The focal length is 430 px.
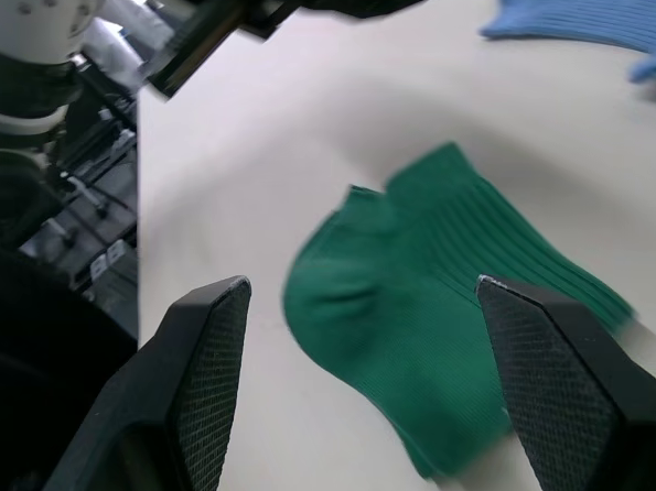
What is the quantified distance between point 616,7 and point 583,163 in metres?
0.11

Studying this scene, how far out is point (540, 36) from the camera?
250 mm

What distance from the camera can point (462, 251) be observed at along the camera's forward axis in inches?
7.12

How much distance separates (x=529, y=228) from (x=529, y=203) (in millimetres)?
21

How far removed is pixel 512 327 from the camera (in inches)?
3.41

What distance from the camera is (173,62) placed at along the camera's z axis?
0.15 metres

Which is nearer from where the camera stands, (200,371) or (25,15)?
(200,371)

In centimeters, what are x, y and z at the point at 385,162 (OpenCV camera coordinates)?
(3.2, -4.7, 24.6)

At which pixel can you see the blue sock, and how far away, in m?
(595, 17), 0.231 m

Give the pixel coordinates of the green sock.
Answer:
(441, 326)

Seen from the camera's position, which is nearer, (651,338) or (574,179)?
(651,338)

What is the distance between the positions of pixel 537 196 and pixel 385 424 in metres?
0.12

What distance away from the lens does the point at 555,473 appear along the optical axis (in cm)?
7.1

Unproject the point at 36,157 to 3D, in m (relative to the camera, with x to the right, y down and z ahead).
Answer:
(-0.201, -0.061, 0.295)

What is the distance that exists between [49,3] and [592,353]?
0.875ft

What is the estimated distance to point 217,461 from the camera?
0.248ft

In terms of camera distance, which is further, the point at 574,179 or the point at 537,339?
the point at 574,179

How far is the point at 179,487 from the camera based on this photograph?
0.06m

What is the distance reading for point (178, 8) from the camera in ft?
0.65
